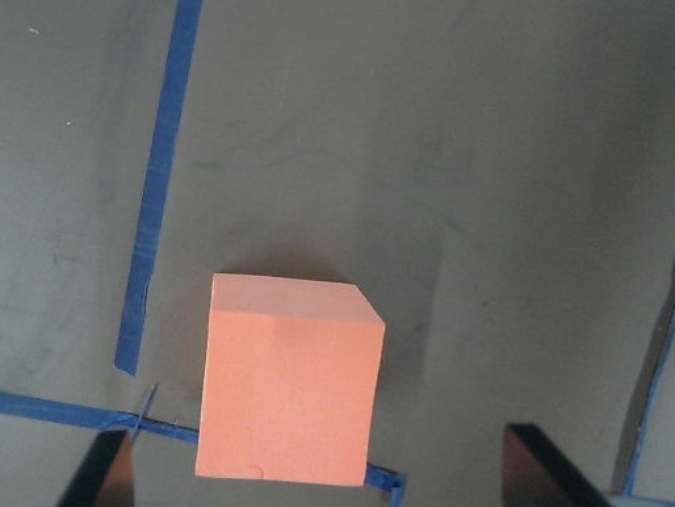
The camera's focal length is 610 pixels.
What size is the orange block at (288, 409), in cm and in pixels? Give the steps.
True size ~ 7.8 cm
Edges: (282, 480), (300, 280)
Size in the image = sqrt((300 - 282)**2 + (480 - 280)**2) = 201 px
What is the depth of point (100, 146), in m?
0.255
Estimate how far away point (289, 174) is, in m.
0.259
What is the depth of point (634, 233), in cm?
26.9
